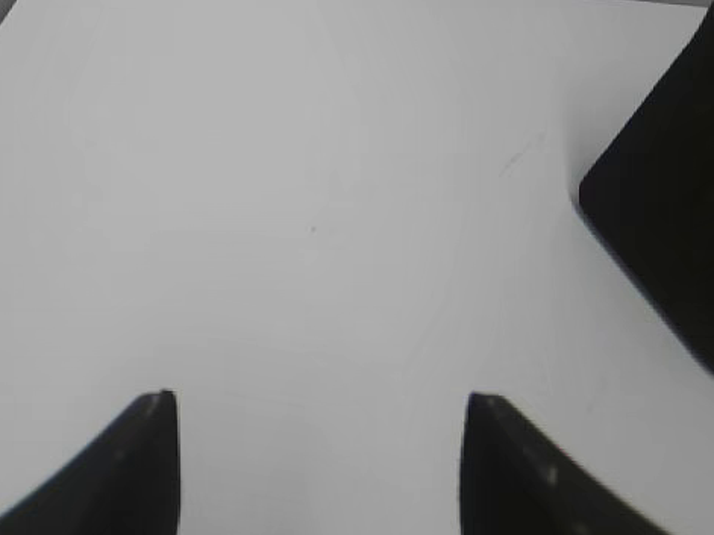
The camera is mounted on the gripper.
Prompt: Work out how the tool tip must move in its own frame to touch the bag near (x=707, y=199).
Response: right: 20.7 cm / down: 4.5 cm / forward: 27.9 cm

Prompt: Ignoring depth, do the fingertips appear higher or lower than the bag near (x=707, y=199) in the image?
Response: lower

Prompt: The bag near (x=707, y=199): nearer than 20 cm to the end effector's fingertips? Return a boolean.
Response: false

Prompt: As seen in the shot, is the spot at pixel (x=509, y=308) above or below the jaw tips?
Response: above

